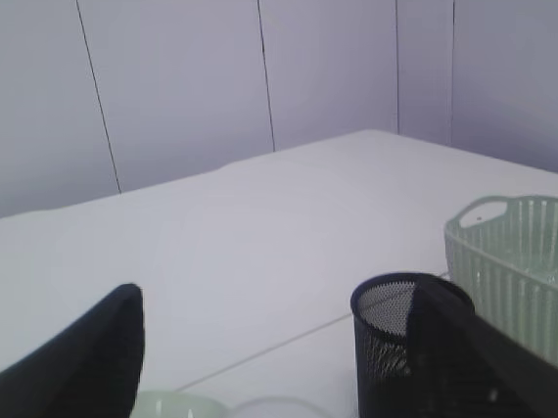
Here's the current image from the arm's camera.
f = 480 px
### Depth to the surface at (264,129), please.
Approximately 1.061 m

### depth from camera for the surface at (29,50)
Approximately 0.819 m

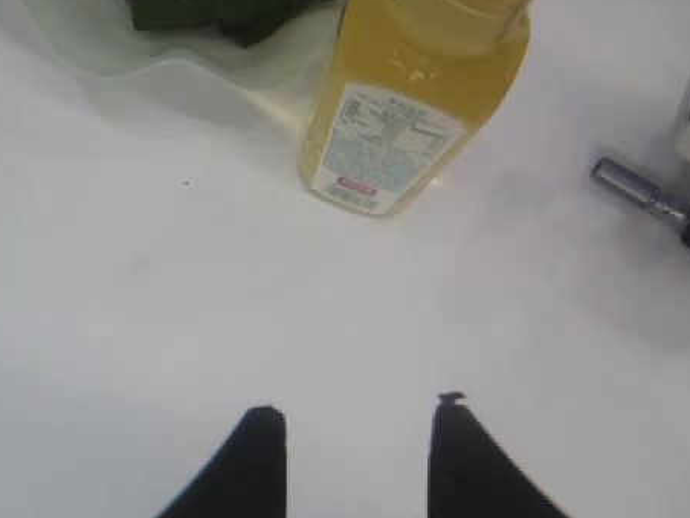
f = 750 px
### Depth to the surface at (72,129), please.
Approximately 0.342 m

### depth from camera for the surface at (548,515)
Approximately 0.085 m

